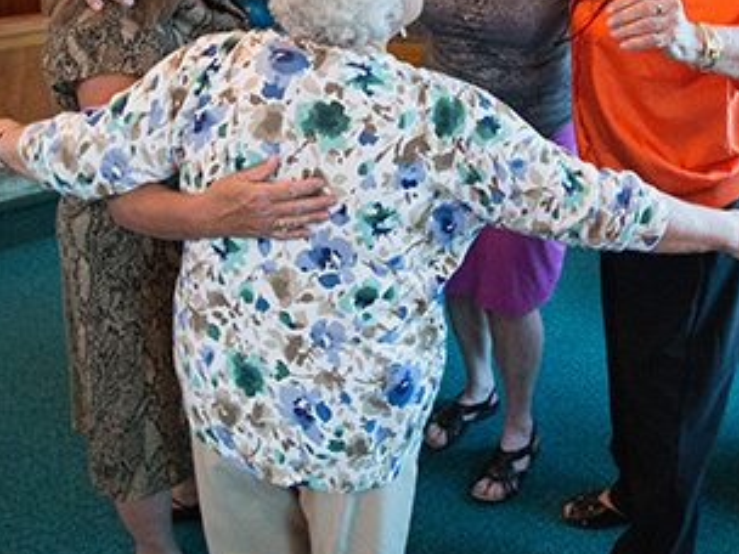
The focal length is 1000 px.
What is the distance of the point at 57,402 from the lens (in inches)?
110

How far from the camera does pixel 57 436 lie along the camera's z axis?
2656mm

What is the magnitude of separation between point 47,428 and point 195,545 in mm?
630

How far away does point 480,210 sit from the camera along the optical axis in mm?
1282

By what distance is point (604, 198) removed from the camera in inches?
50.2

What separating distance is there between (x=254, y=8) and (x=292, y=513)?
3.22 ft

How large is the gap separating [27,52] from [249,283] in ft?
9.59

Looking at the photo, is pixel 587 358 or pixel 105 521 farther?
pixel 587 358

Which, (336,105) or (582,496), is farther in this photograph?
(582,496)

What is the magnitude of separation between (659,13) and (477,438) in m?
1.51

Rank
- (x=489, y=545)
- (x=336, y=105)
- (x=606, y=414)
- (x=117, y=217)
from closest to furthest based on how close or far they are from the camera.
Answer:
(x=336, y=105) → (x=117, y=217) → (x=489, y=545) → (x=606, y=414)

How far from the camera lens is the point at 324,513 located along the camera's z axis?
1.44 metres

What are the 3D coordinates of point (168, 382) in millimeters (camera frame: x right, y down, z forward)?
(-384, 199, 1896)

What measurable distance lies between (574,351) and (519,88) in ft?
4.13

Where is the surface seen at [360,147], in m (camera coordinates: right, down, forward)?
(-0.01, -0.16, 1.19)

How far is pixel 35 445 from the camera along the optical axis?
2614 mm

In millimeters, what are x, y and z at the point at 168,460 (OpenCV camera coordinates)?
(-390, 351, 1939)

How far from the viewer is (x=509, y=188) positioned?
125cm

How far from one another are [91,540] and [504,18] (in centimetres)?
149

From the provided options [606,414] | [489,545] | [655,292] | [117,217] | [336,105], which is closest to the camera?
[336,105]

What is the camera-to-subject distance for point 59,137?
132 centimetres

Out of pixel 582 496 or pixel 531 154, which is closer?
pixel 531 154

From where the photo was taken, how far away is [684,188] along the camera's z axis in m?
1.70
